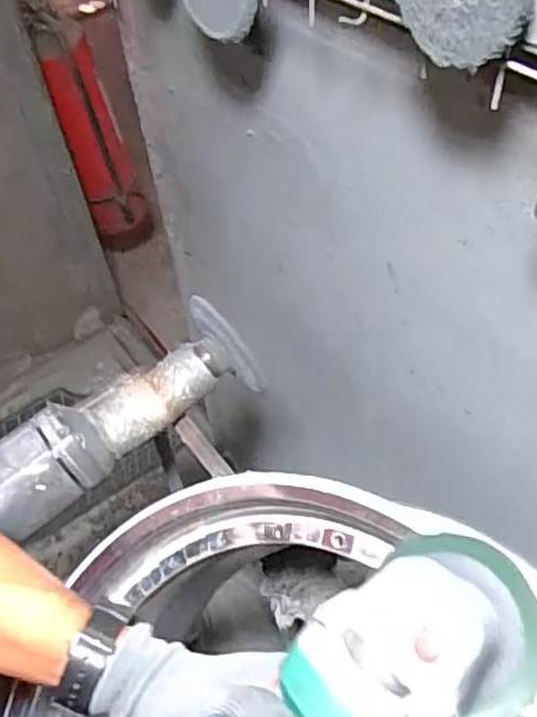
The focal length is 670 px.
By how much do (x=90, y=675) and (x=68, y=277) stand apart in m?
1.268

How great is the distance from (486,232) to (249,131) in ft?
1.009

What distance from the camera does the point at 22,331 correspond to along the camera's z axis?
1.553 m

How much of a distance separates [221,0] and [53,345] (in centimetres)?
125.9

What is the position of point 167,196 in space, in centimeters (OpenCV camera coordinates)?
(-15.0, -24.0, 96.6)

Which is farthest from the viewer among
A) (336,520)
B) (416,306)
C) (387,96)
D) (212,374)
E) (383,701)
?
(212,374)

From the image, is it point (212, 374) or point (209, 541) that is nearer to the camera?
point (209, 541)

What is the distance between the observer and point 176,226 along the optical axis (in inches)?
39.81

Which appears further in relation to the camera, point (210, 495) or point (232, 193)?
point (232, 193)

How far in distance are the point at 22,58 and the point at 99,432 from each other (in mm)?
874

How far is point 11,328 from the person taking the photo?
1.526 metres

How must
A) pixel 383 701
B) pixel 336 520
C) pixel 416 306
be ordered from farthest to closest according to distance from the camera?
pixel 416 306, pixel 336 520, pixel 383 701

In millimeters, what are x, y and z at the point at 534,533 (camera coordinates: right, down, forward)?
(257, 167, 677)

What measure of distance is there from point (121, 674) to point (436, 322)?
1.411ft

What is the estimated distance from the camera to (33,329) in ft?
5.166

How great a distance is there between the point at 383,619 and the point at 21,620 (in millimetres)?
200

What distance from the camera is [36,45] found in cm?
130.8

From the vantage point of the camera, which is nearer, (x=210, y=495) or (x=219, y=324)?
(x=210, y=495)

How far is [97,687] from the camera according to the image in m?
0.379

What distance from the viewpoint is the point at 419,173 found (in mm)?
573

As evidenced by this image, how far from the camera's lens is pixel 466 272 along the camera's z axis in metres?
0.590

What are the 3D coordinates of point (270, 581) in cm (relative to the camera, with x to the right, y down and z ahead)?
(0.1, 21.1, 65.9)

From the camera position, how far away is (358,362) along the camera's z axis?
0.801 metres
